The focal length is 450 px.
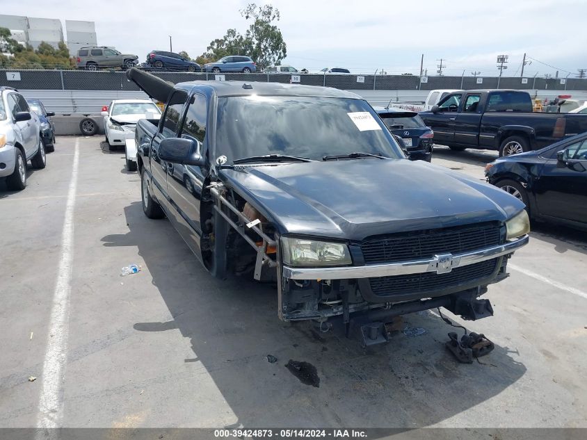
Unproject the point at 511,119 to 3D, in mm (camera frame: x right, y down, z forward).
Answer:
(5504, -2528, 11472)

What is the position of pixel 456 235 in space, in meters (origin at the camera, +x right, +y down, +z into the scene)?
(1.08, 0.11, 3.00)

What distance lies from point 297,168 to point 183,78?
72.9 feet

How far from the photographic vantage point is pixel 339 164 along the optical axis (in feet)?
12.7

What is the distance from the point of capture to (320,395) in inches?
120

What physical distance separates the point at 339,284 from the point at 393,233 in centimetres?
47

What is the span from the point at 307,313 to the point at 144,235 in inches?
160

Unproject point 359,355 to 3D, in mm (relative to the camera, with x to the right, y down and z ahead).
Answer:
(514, 1049, 3517)

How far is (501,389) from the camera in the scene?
3.13 meters

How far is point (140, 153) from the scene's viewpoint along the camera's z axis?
22.9 ft

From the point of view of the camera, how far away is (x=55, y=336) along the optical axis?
3757 mm

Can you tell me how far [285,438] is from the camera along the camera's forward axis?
2.66 m

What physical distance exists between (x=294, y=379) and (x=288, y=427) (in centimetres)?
48

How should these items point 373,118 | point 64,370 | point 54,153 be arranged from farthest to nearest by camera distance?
point 54,153, point 373,118, point 64,370

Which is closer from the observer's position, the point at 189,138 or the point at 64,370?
the point at 64,370

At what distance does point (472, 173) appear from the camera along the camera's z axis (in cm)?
1132

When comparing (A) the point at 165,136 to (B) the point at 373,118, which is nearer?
(B) the point at 373,118

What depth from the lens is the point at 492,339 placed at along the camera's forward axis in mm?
3786

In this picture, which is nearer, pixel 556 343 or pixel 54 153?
pixel 556 343

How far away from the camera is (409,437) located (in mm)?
2691

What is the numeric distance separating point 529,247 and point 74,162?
446 inches

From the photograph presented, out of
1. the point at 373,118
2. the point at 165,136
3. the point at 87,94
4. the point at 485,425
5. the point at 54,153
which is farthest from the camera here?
the point at 87,94

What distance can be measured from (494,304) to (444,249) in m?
1.85
